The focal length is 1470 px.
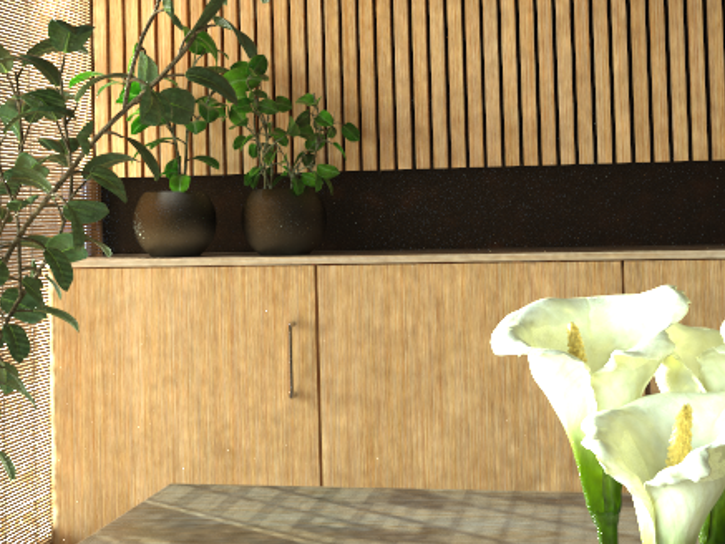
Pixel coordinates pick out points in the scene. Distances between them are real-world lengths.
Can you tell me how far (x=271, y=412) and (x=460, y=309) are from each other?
0.90m

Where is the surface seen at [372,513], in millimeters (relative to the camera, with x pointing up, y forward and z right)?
(-418, 2615, 15)

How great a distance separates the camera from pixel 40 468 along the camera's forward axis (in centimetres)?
625

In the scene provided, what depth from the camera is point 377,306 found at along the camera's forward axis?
611 cm

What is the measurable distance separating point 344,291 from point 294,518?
3567mm

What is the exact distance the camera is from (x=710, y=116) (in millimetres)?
6484

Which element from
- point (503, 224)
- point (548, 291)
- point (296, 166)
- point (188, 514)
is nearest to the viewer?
point (188, 514)

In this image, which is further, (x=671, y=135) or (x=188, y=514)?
(x=671, y=135)

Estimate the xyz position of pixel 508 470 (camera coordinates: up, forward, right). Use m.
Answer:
(-0.79, 6.05, 0.58)

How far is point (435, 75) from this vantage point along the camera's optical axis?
6.63 m

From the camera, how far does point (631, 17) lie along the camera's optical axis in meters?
6.49

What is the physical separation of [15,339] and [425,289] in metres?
2.15

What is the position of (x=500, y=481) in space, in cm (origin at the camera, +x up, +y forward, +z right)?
(-84, 606, 55)

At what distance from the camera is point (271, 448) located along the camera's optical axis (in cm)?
620

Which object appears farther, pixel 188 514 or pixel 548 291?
pixel 548 291

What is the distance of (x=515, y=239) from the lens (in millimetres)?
6811

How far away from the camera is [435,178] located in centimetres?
686

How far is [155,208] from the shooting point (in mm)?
6379

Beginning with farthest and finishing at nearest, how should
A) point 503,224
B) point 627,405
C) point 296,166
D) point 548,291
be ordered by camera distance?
point 503,224, point 296,166, point 548,291, point 627,405

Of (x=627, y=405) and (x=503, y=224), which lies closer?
(x=627, y=405)

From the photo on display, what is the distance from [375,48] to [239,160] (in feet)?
2.71

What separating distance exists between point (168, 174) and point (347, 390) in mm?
1367

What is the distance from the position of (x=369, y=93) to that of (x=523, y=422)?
166 centimetres
